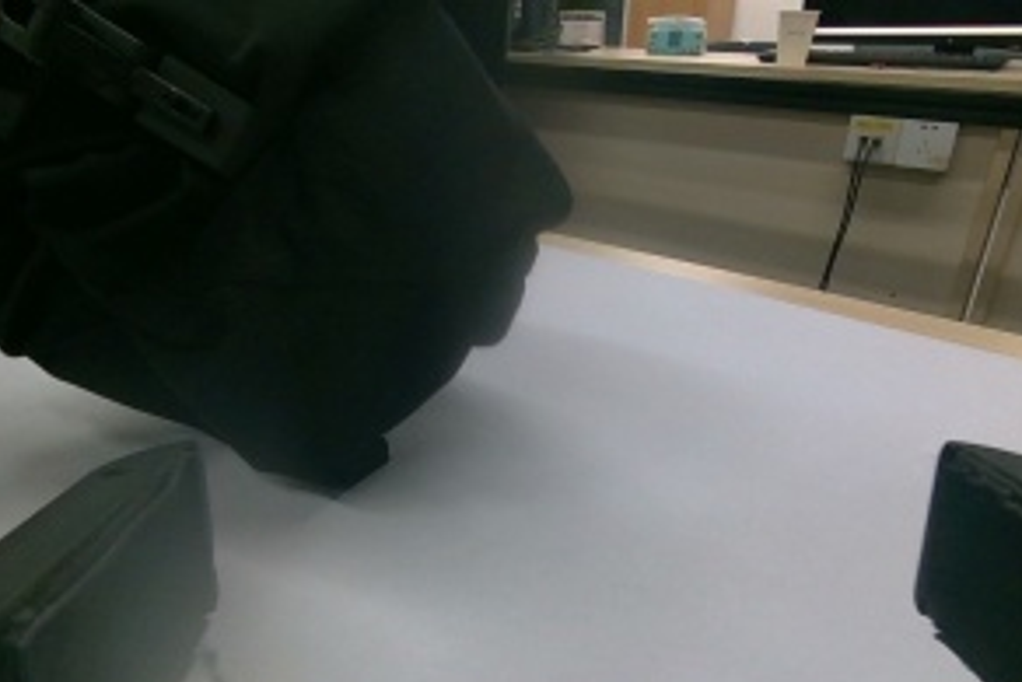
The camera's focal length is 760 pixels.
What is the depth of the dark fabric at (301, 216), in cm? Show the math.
Actual size ≈ 16.0 cm
Edges: (32, 97), (512, 309)
Size in pixels = √((512 − 32)² + (309 − 97)²) = 525 px
Distance = focal length × actual size ÷ size in pixels = 760 × 16.0 ÷ 525 = 23.2 cm
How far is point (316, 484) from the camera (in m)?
0.281
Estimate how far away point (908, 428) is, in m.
0.319
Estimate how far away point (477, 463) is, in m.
0.296
